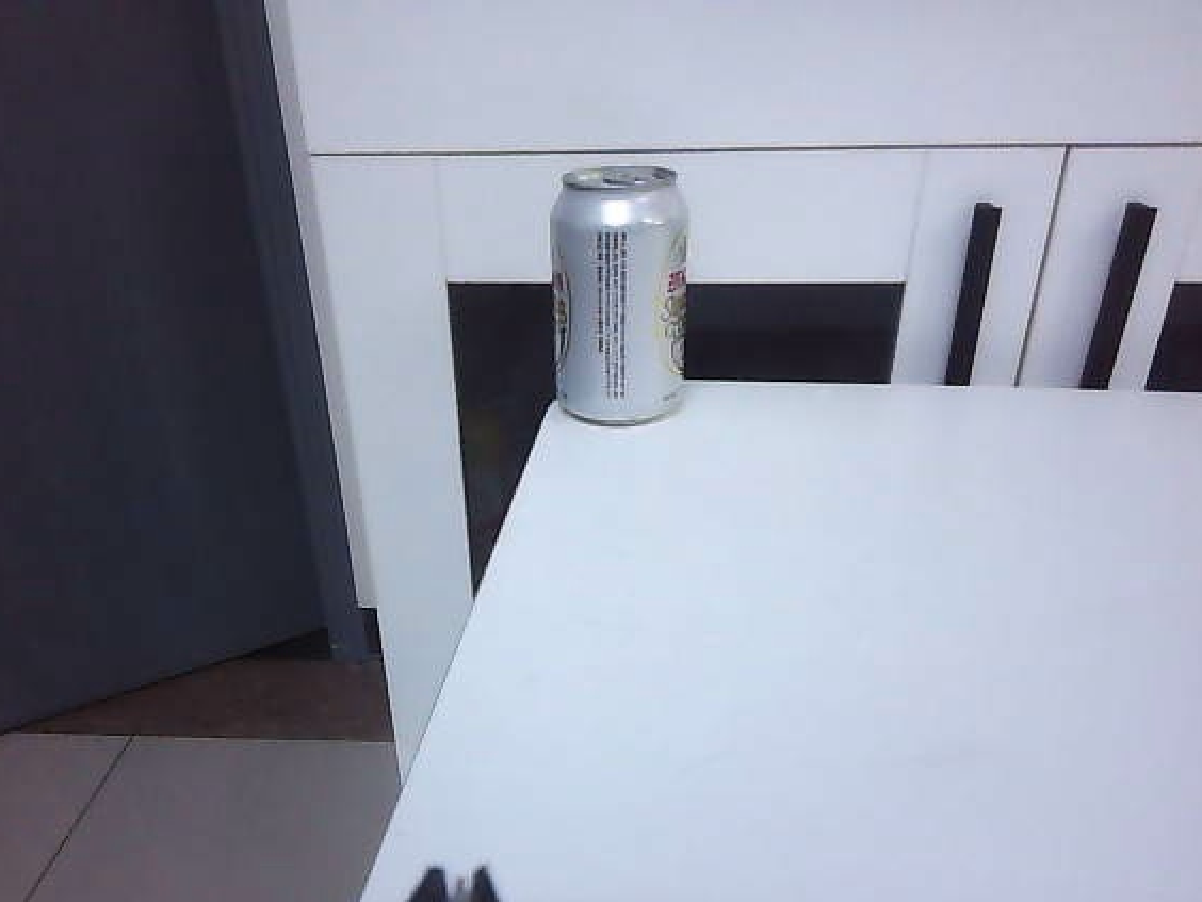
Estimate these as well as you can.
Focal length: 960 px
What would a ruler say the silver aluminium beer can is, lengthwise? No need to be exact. The longest measurement of the silver aluminium beer can is around 12 cm.
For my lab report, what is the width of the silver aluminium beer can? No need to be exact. To fit around the silver aluminium beer can, the fingers should spread 6 cm.
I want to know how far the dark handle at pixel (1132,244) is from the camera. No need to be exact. The camera is separated from the dark handle at pixel (1132,244) by 50 cm.
